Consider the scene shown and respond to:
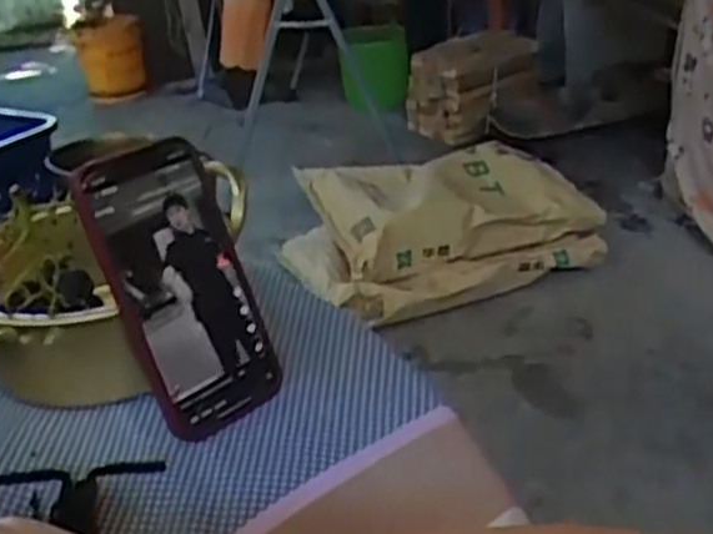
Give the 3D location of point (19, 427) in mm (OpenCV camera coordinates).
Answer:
(-193, 92, 517)

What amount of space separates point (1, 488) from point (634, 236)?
2229 millimetres

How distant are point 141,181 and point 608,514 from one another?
142.1 centimetres

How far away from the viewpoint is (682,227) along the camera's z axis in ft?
8.155

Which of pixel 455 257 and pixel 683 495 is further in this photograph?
pixel 455 257

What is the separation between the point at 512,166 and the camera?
98.83 inches

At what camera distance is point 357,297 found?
7.097ft

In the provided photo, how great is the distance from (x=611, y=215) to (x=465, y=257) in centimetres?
53.2

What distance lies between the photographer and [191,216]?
511 mm

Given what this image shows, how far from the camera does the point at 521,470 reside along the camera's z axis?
1685 mm

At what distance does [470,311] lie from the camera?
86.31 inches

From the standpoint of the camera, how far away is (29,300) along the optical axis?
52.9 centimetres

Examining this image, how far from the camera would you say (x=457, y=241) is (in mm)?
2266

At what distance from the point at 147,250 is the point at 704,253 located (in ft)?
7.333

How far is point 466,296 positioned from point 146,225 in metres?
1.773

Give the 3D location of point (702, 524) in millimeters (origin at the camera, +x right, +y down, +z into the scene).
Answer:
(636, 474, 1621)

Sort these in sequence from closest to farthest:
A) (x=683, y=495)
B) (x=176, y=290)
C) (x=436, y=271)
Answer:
(x=176, y=290), (x=683, y=495), (x=436, y=271)

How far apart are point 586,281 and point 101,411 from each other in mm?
1949

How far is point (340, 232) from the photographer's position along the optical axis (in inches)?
93.11

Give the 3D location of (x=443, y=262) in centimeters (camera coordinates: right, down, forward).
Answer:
(22.6, -1.1, 230.1)

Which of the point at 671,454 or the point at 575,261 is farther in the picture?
the point at 575,261

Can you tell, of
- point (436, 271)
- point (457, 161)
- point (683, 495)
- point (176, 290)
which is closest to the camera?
point (176, 290)

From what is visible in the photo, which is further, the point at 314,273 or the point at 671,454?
the point at 314,273
